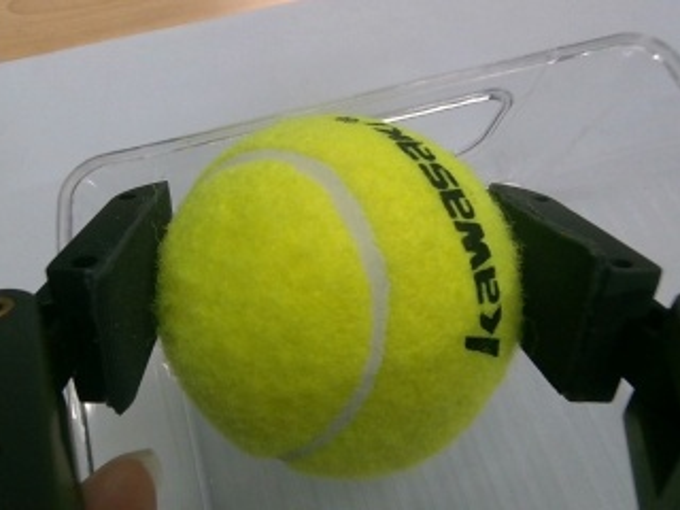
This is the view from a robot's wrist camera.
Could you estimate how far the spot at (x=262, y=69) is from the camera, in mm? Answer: 210
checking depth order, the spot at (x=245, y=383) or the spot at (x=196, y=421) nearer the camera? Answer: spot at (x=245, y=383)
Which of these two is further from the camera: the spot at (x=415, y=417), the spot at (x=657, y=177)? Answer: spot at (x=657, y=177)
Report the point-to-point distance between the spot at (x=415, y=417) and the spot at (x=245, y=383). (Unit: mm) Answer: 30
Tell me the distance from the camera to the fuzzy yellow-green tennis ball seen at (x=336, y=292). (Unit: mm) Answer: 74
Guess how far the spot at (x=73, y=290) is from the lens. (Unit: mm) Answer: 70
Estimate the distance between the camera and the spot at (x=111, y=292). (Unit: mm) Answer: 73
